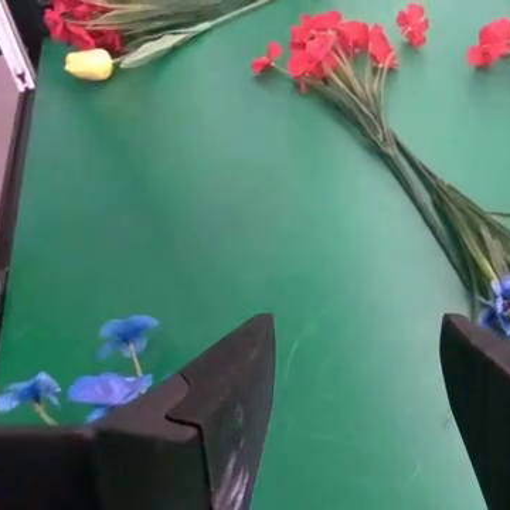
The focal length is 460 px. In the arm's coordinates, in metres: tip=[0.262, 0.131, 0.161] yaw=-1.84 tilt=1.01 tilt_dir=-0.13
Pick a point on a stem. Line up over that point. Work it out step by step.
Stem: pixel (41, 411)
Going straight down, the gripper lands at: (404, 472)
Offset right in the picture ≈ -0.207 m
Offset up in the picture ≈ 0.035 m
Picture right, in the arm's axes = (cos(yaw), sin(yaw)) = (cos(-1.84), sin(-1.84)) = (-0.266, -0.964)
Picture up, in the arm's axes = (-sin(yaw), cos(yaw)) = (0.964, -0.266)
Move = offset right · picture right + offset up · picture up = -0.207 · (-0.266, -0.964) + 0.035 · (0.964, -0.266) = (0.089, 0.190) m
New position = tip + move = (0.262, 0.131) + (0.089, 0.190) = (0.351, 0.321) m
Length of the move = √(0.089² + 0.190²) = 0.210 m
Lined up before moving (within 0.02 m)? 0.210 ≥ 0.02, so no
